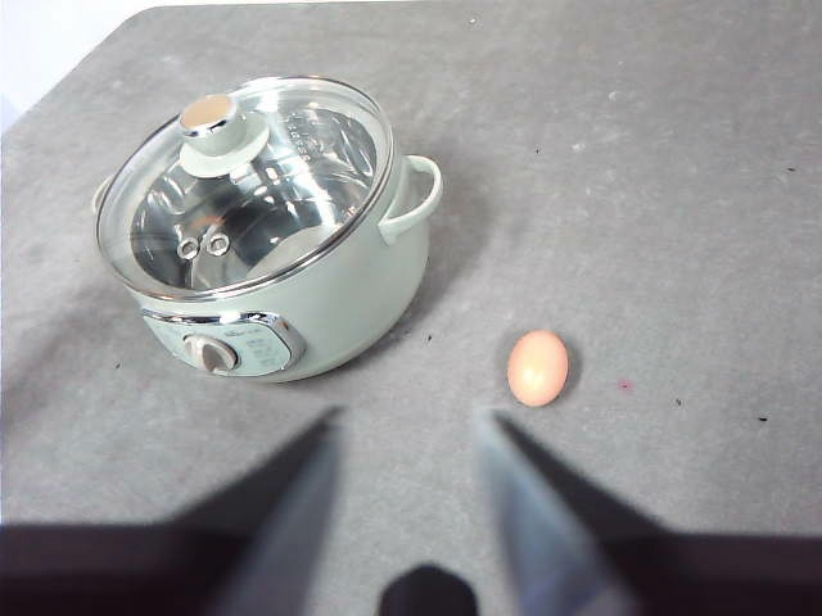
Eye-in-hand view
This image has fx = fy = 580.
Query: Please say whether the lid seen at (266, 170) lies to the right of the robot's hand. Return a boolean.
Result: false
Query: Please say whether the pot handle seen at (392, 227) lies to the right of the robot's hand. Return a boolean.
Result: false
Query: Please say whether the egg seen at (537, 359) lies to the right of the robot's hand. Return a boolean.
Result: true
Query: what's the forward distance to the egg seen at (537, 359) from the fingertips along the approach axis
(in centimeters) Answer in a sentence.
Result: The gripper's remaining advance to be level with the egg seen at (537, 359) is 25.6 cm.
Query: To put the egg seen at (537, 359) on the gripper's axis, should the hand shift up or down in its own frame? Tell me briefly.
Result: You'd move down.
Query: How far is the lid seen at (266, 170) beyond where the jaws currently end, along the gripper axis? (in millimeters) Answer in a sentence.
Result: Counting only the direction the gripper points, the lid seen at (266, 170) is ahead of the jaw tips by 409 mm.
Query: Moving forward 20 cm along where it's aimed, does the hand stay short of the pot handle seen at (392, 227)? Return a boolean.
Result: true
